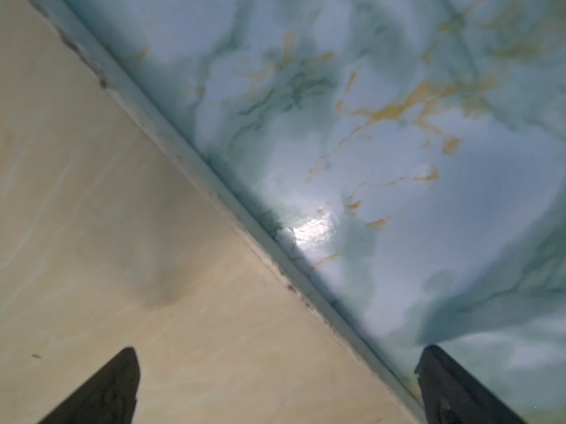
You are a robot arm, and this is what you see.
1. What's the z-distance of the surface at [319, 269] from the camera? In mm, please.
92 millimeters
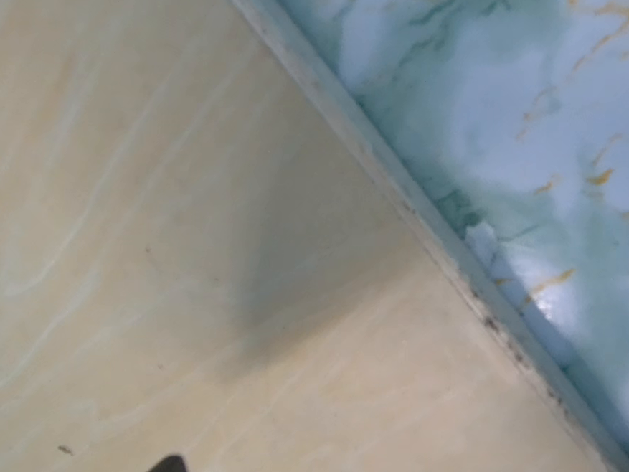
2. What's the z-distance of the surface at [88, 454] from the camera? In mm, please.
159 millimeters
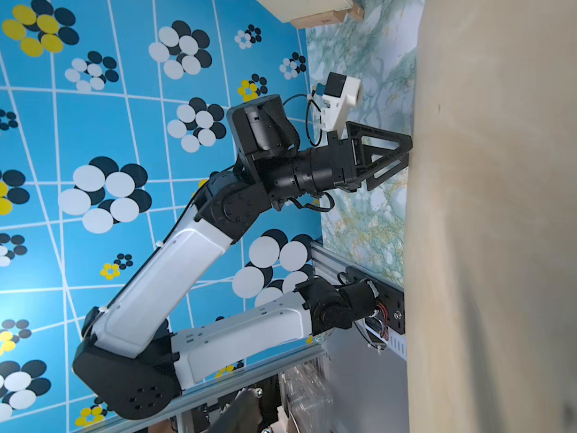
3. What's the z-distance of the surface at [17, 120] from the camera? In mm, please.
683 millimeters
